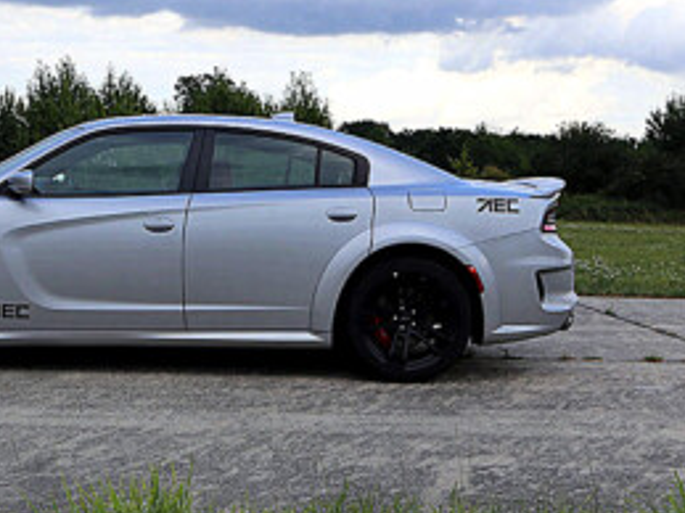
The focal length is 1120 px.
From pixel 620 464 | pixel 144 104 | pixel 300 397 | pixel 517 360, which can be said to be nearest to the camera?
pixel 620 464

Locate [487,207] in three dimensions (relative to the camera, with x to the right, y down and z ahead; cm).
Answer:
(80, -28, 652)

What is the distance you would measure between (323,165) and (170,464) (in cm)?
264

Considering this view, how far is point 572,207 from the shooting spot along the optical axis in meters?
65.5

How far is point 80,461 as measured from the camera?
14.1 ft

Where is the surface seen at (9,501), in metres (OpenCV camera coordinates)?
(-1.13, 0.84, 3.72)

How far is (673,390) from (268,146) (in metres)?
2.57

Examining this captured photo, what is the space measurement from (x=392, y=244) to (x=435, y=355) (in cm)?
67

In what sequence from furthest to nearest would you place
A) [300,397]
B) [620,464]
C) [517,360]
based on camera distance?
[517,360] > [300,397] > [620,464]

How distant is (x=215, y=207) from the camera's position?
6.28m

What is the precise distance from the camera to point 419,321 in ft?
21.1

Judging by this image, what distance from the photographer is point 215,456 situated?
4.53m

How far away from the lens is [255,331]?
631cm

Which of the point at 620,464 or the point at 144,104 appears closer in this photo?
the point at 620,464

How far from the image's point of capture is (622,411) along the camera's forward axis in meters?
5.78

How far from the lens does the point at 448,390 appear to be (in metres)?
6.28

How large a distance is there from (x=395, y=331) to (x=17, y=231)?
2184mm

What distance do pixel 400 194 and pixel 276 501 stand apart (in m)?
2.88

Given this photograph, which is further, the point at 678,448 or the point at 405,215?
the point at 405,215

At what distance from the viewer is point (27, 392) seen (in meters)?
5.63

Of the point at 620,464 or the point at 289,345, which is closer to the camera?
the point at 620,464

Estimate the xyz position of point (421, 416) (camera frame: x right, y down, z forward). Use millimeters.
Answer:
(368, 766, 5508)

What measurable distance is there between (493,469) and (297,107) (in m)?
64.8
